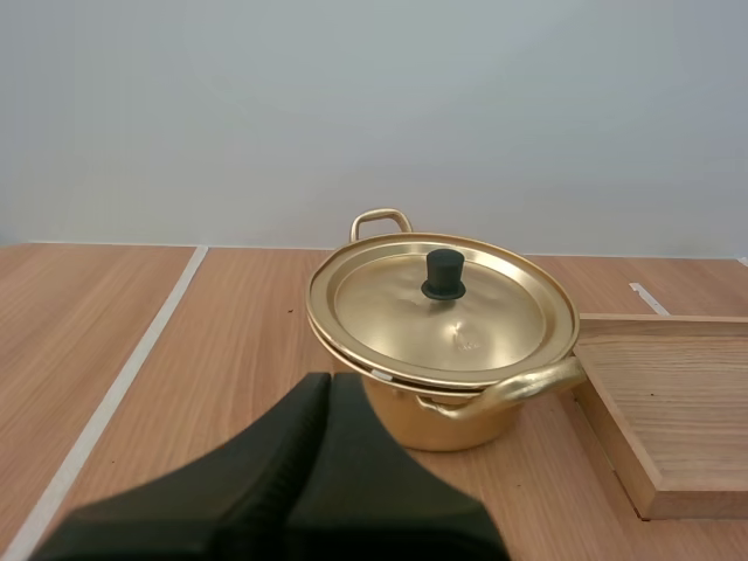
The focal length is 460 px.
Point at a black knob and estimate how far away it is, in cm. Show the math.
Pixel: (443, 272)
Edge pixels: (443, 248), (443, 300)
Apparent size = 300 − 248 = 52 px
True size ≈ 3.3 cm
Distance from the camera = focal length × true size / apparent size = 460 × 3.3 / 52 = 29.2 cm
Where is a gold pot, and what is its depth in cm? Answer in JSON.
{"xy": [450, 351], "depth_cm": 24.7}
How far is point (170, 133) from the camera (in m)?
0.42
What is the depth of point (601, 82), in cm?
41.7
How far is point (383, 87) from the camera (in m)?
0.41
